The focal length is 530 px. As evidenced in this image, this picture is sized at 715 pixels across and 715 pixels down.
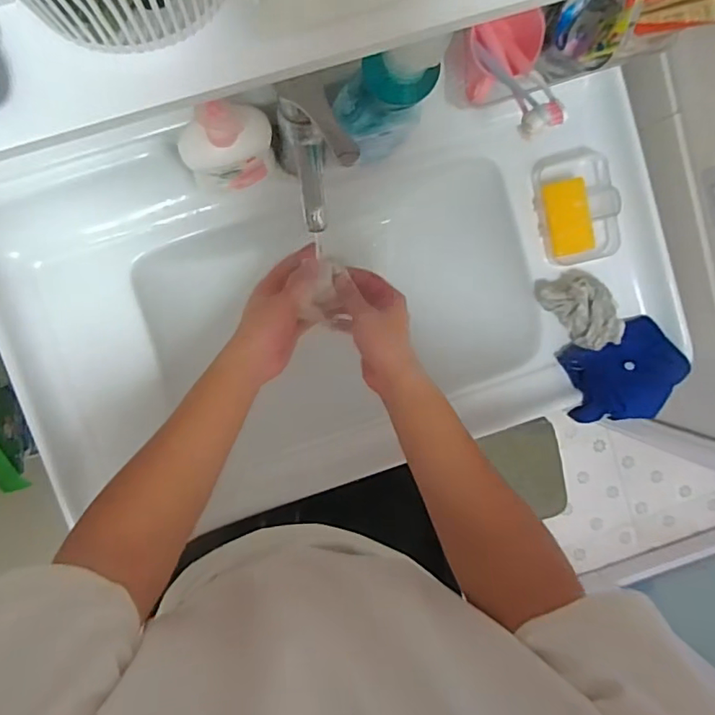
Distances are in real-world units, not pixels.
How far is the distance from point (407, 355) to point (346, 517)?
0.449m

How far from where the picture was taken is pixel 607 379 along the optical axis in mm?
677

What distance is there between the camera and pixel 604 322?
65.3cm

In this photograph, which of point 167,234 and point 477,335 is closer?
point 167,234

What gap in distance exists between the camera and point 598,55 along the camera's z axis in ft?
1.692

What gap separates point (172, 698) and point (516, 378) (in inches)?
22.59

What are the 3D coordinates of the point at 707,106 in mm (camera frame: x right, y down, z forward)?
(379, -274, 591)

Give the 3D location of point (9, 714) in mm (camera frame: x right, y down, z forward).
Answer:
(-171, 175, 255)

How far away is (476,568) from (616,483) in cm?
129.5

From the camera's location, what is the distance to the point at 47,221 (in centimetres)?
59.3

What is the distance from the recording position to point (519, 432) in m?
1.321

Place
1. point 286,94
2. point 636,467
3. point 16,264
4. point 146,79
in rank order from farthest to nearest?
point 636,467, point 16,264, point 286,94, point 146,79

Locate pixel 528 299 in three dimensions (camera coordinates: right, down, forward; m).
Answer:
(0.224, -0.077, 0.711)

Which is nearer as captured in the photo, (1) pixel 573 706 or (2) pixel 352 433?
(1) pixel 573 706

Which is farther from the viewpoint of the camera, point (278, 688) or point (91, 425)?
point (91, 425)

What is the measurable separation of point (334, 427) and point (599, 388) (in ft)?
1.094

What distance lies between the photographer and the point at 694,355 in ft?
2.286

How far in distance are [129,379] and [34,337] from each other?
0.381ft

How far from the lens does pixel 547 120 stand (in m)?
0.472

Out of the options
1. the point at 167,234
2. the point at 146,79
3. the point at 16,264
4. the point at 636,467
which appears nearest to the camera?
the point at 146,79

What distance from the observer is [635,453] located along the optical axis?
5.104ft

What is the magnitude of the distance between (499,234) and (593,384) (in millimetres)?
226

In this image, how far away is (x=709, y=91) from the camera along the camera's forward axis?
58.3 cm
